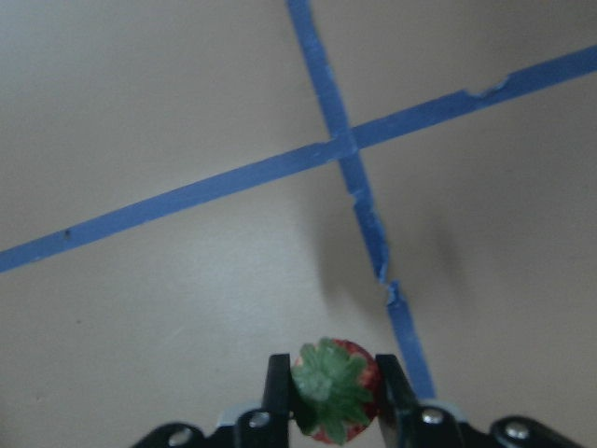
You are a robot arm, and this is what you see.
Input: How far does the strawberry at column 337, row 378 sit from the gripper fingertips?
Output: ~2.8 centimeters
